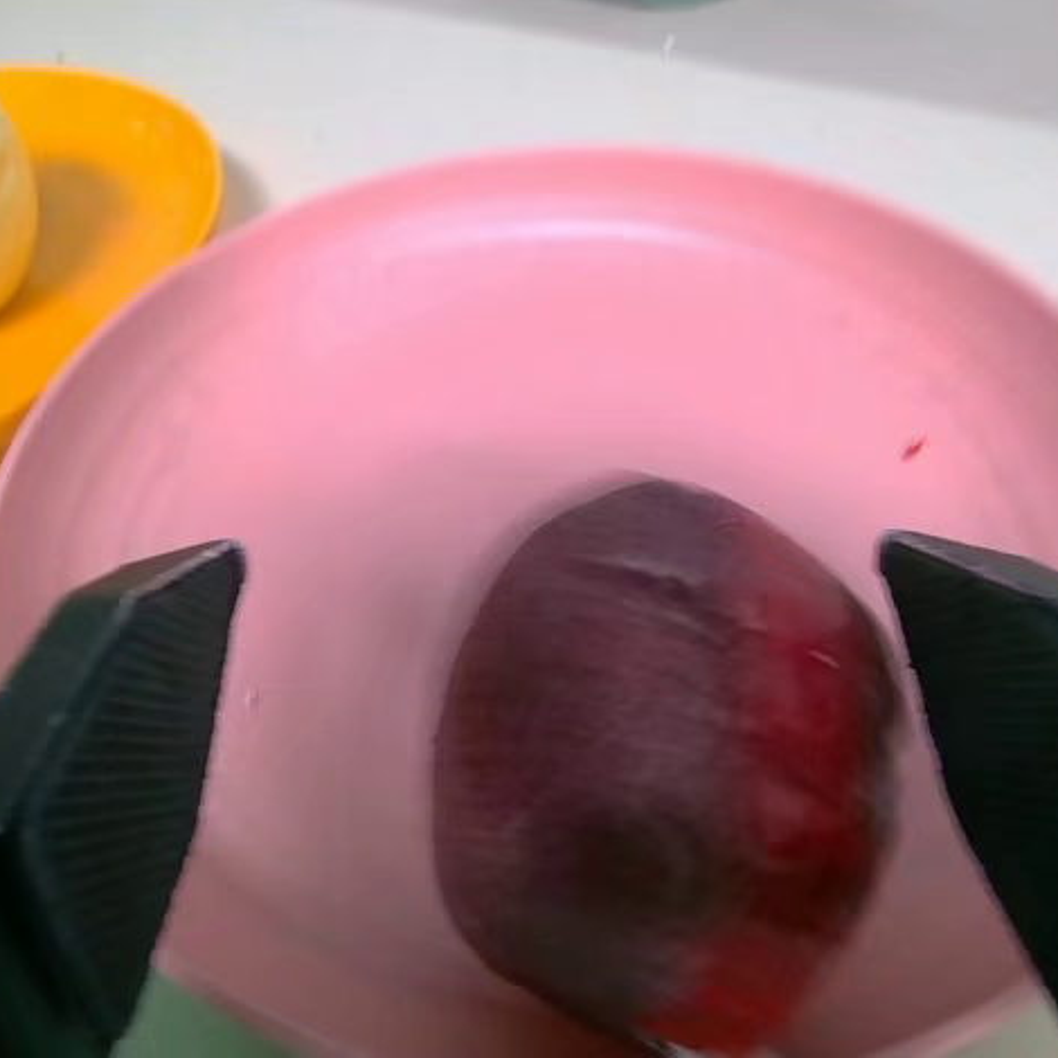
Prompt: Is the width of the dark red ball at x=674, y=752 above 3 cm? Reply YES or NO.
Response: YES.

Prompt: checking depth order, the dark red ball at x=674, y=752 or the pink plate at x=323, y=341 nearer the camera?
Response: The dark red ball.

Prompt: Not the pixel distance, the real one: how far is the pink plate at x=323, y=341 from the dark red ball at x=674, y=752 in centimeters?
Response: 13.7 cm.

